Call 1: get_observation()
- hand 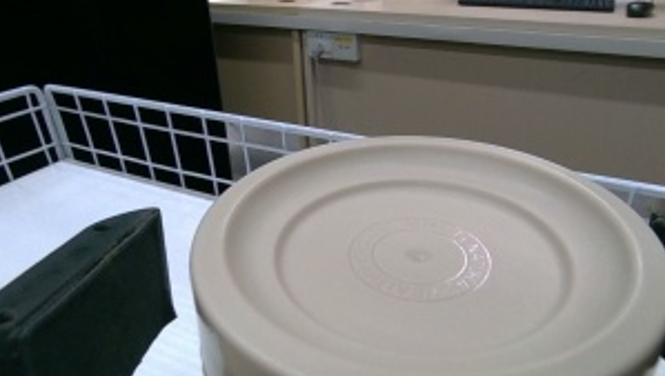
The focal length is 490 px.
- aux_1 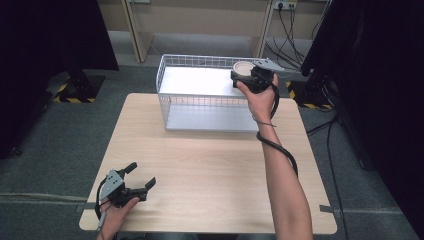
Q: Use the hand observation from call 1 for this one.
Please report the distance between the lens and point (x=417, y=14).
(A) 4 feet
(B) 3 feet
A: A
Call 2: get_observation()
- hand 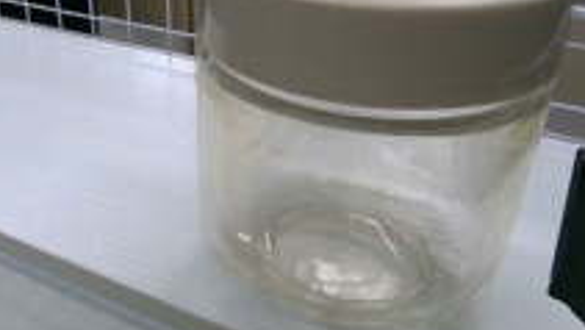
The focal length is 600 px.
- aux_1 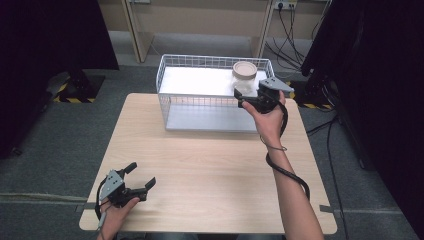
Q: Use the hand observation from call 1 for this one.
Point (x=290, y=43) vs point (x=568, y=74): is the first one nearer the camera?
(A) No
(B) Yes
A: A
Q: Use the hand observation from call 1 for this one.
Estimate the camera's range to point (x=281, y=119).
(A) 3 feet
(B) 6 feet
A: B
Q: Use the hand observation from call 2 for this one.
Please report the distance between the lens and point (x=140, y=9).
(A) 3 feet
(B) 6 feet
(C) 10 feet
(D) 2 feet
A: B
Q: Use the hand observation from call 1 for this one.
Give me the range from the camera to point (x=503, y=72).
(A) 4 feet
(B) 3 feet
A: A
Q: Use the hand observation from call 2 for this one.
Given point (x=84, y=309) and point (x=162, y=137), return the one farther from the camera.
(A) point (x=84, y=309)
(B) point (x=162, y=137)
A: A
